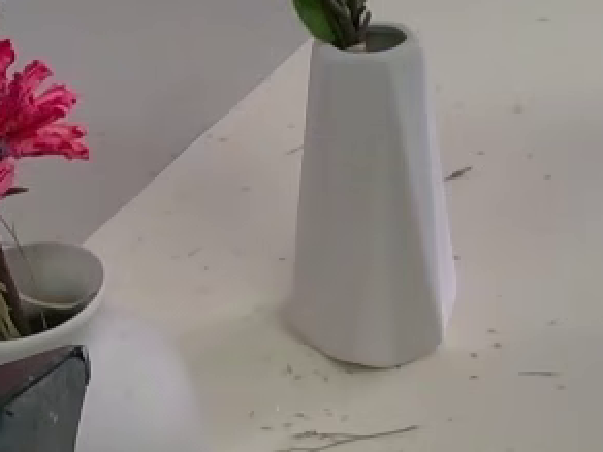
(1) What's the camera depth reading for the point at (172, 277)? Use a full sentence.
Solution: From the lens, the point at (172, 277) is about 44.4 cm away.
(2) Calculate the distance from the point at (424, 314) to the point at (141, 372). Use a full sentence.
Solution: Between the point at (424, 314) and the point at (141, 372), the distance is 17.1 cm.
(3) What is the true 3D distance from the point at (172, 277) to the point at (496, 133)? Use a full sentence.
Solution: Taking depth into account, the point at (172, 277) and the point at (496, 133) are 24.3 cm apart.
